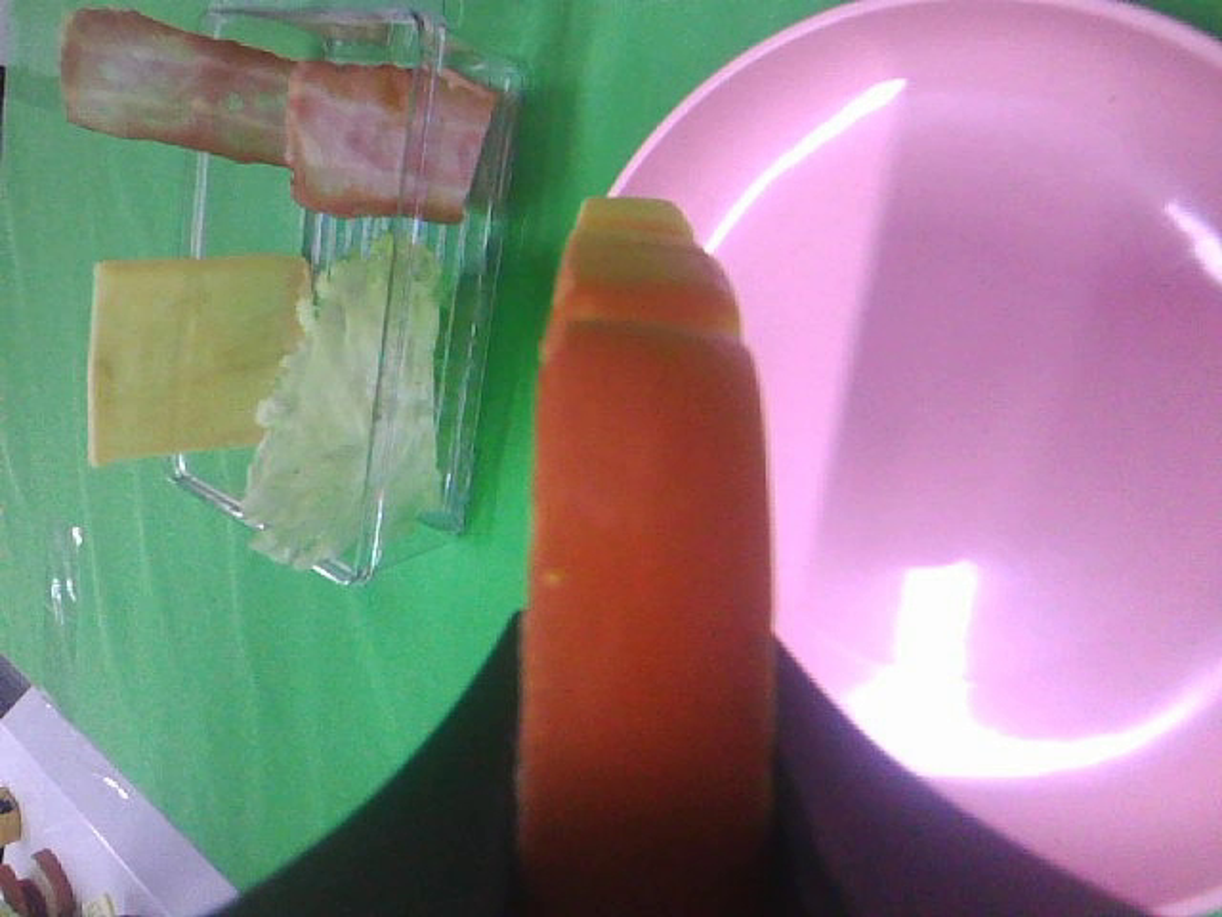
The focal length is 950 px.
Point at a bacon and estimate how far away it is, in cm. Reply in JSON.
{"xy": [379, 148], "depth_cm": 26.7}
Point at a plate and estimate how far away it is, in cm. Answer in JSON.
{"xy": [957, 199], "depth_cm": 23.2}
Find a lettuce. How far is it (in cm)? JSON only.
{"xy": [316, 476], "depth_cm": 27.8}
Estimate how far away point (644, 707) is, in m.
0.07
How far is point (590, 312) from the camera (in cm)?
8.5
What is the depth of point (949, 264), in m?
0.23
